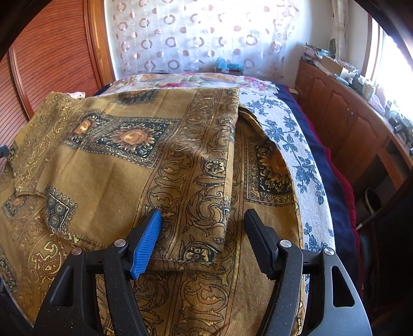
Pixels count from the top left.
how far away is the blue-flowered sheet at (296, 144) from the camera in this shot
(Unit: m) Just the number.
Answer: 0.178
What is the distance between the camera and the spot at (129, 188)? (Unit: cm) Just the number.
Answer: 12.5
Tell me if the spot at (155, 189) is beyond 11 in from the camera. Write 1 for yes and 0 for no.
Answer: 0
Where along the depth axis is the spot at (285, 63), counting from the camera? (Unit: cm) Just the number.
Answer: 137.8
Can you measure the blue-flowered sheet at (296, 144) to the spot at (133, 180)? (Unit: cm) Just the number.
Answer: 19.4
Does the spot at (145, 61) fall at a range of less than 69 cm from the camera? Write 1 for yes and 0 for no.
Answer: 0
